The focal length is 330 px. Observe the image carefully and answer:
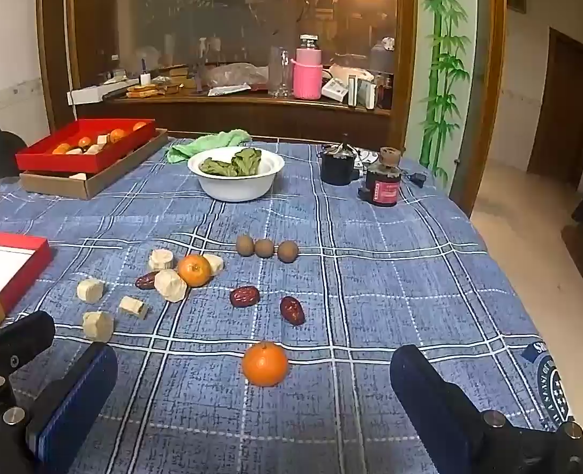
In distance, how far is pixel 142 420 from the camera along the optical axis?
194 mm

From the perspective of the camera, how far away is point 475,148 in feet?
2.688

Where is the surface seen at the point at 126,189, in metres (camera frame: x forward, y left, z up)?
(0.524, 0.287, 0.088)

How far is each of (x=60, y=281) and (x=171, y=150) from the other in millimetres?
407

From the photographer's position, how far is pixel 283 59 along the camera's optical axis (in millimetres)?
831

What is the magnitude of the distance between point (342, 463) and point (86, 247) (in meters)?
0.385

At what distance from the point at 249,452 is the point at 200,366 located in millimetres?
84

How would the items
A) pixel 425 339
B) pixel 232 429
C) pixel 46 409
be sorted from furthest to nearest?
1. pixel 425 339
2. pixel 232 429
3. pixel 46 409

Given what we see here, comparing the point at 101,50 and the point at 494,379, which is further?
the point at 101,50

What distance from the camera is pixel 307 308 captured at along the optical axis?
1.032ft

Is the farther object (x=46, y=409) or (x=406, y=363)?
(x=406, y=363)

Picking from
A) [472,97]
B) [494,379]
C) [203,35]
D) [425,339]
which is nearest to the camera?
[494,379]

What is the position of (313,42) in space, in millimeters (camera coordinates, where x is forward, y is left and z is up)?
(781, -72, 525)

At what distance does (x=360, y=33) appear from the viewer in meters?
0.865

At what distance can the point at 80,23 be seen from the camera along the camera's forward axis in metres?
0.937

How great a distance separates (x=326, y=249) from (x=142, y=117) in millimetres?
883

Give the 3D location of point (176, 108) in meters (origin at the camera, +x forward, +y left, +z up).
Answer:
(0.928, 0.348, 0.408)

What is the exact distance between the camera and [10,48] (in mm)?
986

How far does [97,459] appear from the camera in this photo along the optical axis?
15.9cm

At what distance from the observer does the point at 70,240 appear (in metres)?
0.380

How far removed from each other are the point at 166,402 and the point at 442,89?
3.395 feet

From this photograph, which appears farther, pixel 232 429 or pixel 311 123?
pixel 311 123

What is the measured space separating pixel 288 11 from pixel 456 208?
810 millimetres
